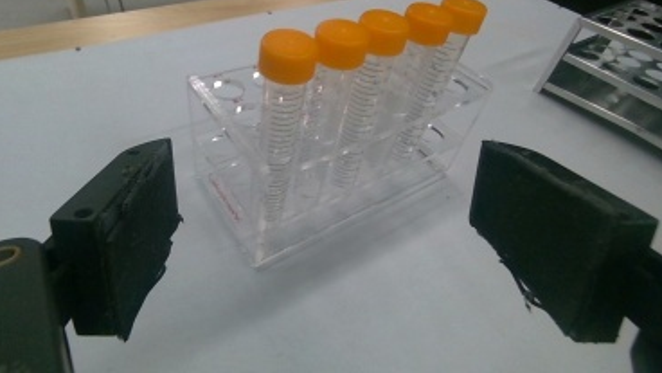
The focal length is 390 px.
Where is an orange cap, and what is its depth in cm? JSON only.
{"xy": [288, 53], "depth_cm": 13.3}
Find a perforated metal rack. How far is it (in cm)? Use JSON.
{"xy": [605, 76], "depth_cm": 31.3}
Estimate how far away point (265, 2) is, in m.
0.51
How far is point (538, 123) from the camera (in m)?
0.33
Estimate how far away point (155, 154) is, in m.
0.09
